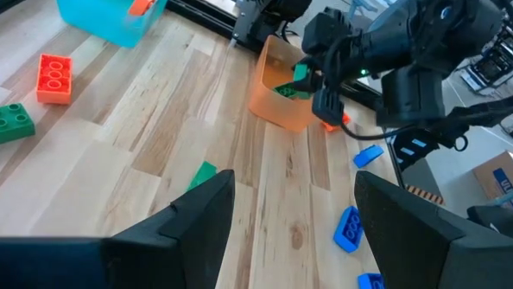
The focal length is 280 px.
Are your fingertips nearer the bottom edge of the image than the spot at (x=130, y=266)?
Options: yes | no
no
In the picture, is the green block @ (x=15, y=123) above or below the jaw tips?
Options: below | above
above
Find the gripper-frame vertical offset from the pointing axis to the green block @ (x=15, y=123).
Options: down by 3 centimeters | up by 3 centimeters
down by 3 centimeters
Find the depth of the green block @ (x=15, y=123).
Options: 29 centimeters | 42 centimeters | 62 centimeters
29 centimeters
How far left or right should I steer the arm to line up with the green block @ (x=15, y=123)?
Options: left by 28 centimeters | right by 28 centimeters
left by 28 centimeters
